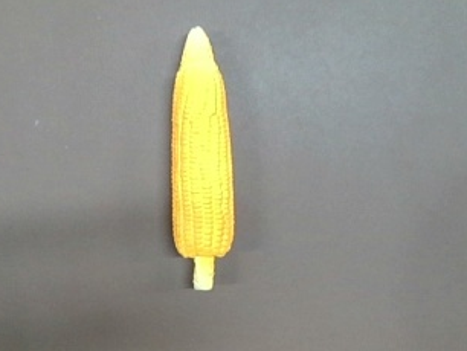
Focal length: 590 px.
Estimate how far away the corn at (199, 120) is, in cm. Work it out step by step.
True span ≈ 20.9 cm
Edge pixels: (197, 28), (205, 288)
Apparent span = sqrt((205 - 197)^2 + (288 - 28)^2) = 260 px
Distance from the camera = focal length * true span / apparent span = 590 * 20.9 / 260 = 47.4 cm
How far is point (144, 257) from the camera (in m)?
0.52
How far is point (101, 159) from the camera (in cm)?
50.0
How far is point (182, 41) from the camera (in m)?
0.48
